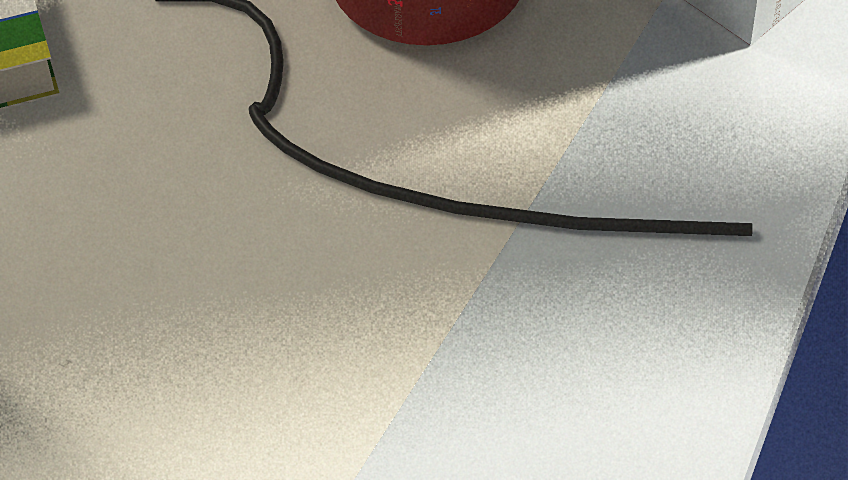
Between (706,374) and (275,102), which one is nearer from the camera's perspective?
(706,374)

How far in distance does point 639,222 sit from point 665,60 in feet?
0.253

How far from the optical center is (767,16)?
2.617 feet

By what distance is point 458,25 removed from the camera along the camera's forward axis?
79.2 cm

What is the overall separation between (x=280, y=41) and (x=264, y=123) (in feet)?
0.129

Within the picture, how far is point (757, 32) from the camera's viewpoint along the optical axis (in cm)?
79.9

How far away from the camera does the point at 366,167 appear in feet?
2.539

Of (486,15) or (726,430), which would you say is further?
(486,15)

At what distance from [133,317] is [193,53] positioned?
0.116 metres

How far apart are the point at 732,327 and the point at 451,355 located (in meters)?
0.093

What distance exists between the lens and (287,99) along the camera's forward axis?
79.3 cm

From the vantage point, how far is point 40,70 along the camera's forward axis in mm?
786

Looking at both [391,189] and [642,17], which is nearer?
[391,189]

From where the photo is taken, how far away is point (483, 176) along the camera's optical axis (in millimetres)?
771

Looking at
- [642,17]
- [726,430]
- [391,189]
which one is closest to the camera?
[726,430]

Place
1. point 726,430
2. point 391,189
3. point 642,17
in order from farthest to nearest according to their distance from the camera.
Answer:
point 642,17
point 391,189
point 726,430

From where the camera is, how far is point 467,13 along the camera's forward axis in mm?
789

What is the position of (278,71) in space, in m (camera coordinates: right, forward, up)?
(-0.052, 0.795, 0.060)

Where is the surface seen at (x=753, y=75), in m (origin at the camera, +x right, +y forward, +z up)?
(0.118, 0.795, 0.059)

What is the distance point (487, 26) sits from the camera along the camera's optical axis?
800 mm

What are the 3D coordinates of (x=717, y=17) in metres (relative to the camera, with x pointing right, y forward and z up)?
(0.107, 0.806, 0.081)

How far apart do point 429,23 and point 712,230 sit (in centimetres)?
12.7

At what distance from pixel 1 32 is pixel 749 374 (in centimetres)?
28.9
